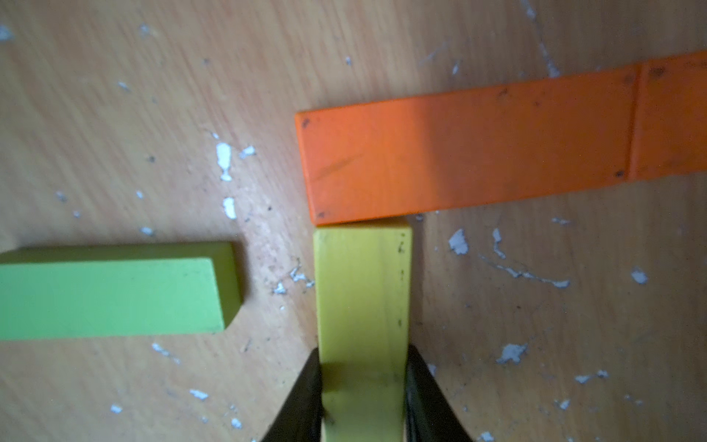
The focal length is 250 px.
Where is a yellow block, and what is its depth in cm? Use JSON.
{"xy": [362, 252], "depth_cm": 7.3}
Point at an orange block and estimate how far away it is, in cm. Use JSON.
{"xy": [534, 139], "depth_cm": 6.6}
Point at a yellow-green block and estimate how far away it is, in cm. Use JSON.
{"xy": [148, 289], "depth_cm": 7.6}
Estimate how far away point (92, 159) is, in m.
0.079
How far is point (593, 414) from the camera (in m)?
0.105
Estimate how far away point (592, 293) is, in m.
0.092
